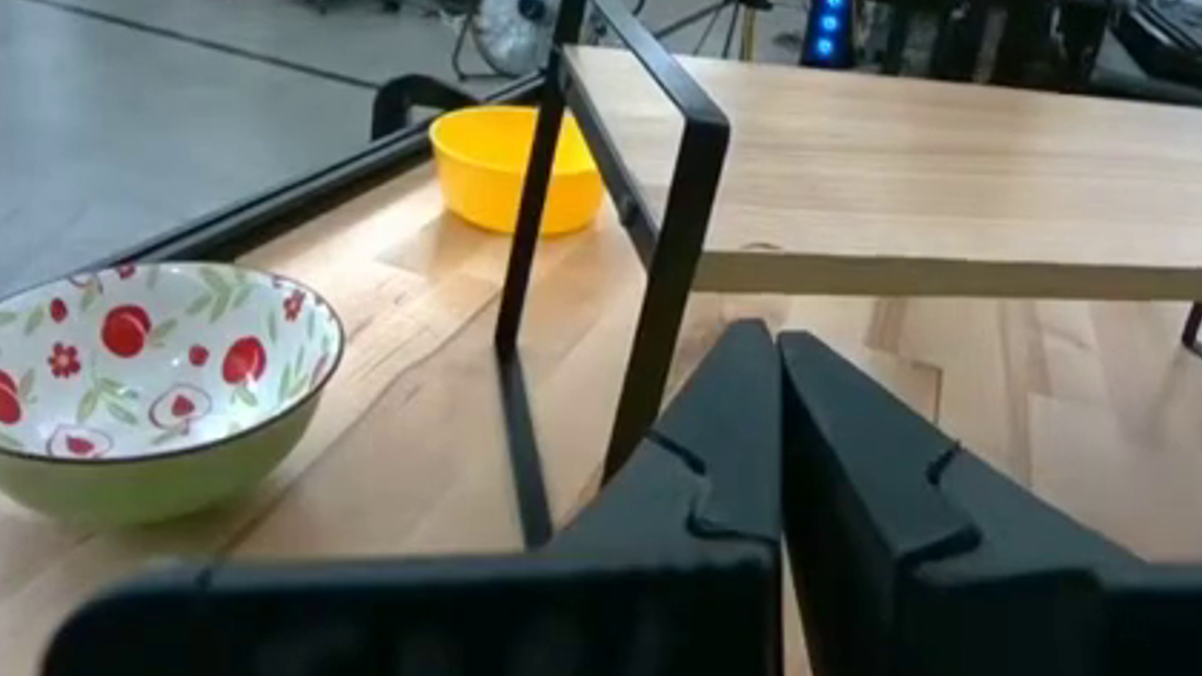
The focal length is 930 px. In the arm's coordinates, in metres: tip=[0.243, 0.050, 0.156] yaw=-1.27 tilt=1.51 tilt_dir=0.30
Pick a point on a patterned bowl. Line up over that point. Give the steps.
Patterned bowl: at (138, 385)
Spot straight below the gripper: below the image
Offset right in the image ≈ -0.189 m
Offset up in the image ≈ 0.179 m
Image right, in the arm's axes = (cos(yaw), sin(yaw)) = (cos(-1.27), sin(-1.27)) = (0.296, -0.955)
Image up, in the arm's axes = (-sin(yaw), cos(yaw)) = (0.955, 0.296)
Move = offset right × image right + offset up × image up = -0.189 × (0.296, -0.955) + 0.179 × (0.955, 0.296) = (0.115, 0.233) m
Target = tip + move = (0.243, 0.050) + (0.115, 0.233) = (0.358, 0.283) m
Distance to move = √(0.115² + 0.233²) = 0.260 m
Lined up before moving (within 0.02 m)? 0.260 ≥ 0.02, so no
